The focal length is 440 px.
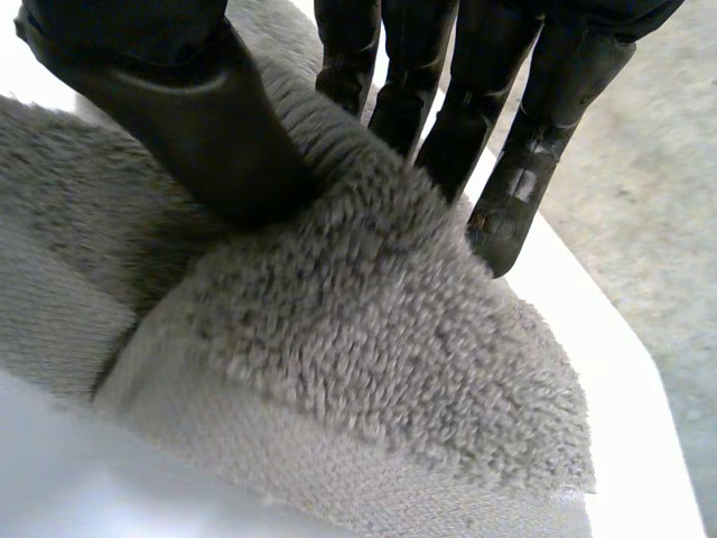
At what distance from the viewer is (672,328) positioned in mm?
649

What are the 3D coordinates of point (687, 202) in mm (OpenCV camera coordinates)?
(454, -86, 597)

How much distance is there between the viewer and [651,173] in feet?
1.986

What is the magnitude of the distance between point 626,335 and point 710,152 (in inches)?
10.50

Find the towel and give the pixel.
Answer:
(359, 336)

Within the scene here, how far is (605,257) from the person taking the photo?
66.2 cm

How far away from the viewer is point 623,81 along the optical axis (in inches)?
23.16

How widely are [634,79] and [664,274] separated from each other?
277 millimetres

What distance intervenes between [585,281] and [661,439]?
0.828 ft

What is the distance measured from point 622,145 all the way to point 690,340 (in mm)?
304

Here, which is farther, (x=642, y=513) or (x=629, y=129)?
(x=629, y=129)

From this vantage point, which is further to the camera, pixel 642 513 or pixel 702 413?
pixel 702 413

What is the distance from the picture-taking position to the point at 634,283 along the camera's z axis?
0.654m

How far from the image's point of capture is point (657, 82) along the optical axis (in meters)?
0.574

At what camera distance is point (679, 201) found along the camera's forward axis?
0.600 m

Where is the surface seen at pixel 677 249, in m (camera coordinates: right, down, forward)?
(0.456, -0.023, 0.618)

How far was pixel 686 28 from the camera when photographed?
54.7 centimetres
